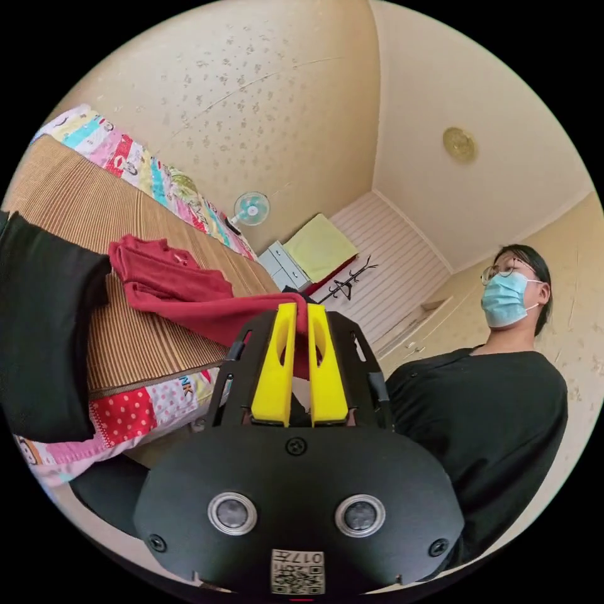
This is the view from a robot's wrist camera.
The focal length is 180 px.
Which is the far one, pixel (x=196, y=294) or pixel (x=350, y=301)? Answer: pixel (x=350, y=301)
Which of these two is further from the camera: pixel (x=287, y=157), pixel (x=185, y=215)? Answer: pixel (x=287, y=157)
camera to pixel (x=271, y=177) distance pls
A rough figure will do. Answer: 1.5 meters
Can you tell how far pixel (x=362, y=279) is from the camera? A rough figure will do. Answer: 2.7 meters
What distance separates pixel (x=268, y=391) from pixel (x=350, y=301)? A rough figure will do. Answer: 2.7 meters
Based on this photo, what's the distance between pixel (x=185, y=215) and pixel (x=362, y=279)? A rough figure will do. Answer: 2.5 meters
